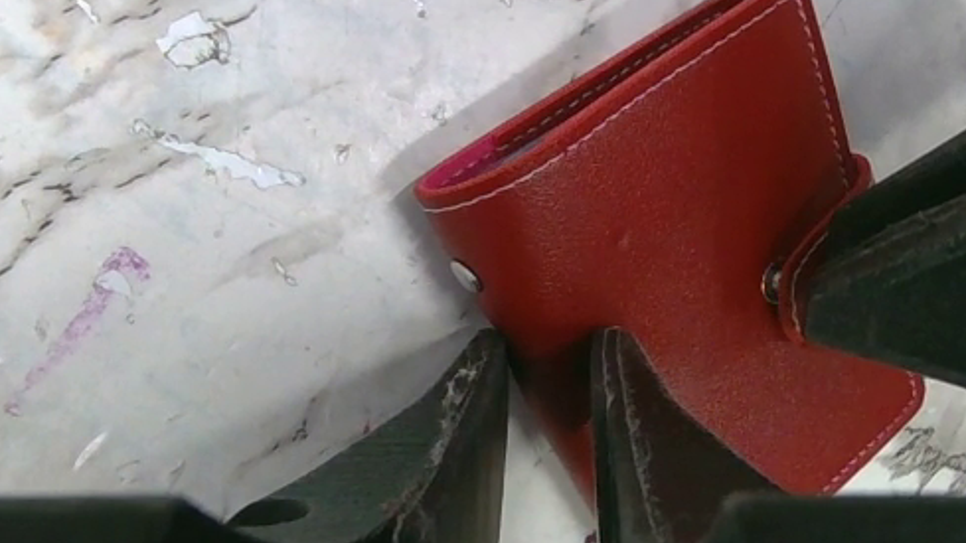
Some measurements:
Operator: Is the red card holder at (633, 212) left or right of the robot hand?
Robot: From the hand's current position, the red card holder at (633, 212) is to the right.
